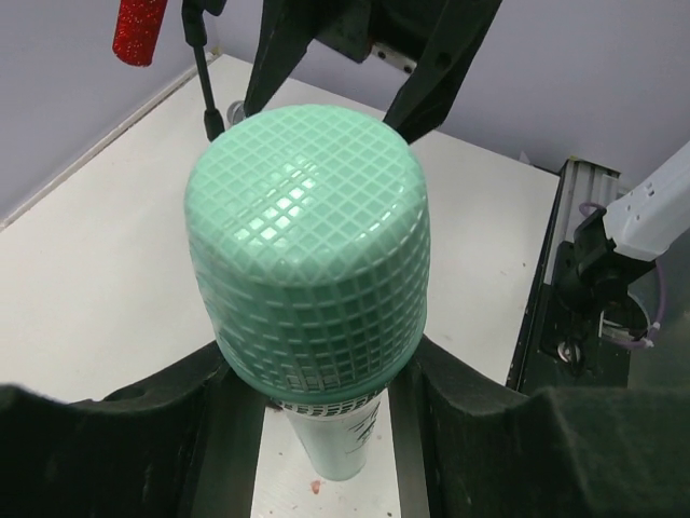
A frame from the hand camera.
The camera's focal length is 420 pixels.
Am I right that the spot at pixel (123, 400) is closer to the camera than the spot at pixel (359, 73), or not?
Yes.

Am I right that the spot at pixel (499, 90) is closer to the camera than the spot at pixel (518, 343), or not?
No.

Am I right that the spot at pixel (5, 322) is closer to the camera than the spot at pixel (265, 354), or not?
No.

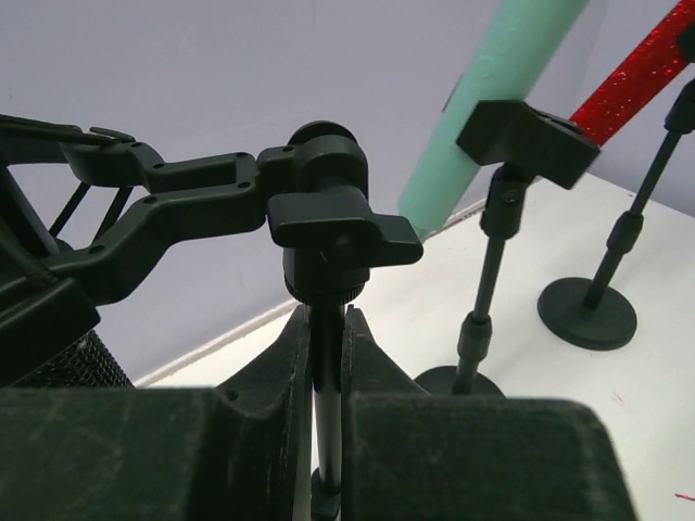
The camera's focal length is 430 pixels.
Am I right that the spot at pixel (620, 359) is closer to the camera than the spot at pixel (419, 217), or not?
No.

Am I right that the spot at pixel (446, 112) is closer to the camera than the spot at pixel (426, 265), or not?
Yes.

Am I right that the spot at pixel (655, 440) is closer to the camera than the spot at pixel (286, 481), or not?
No.

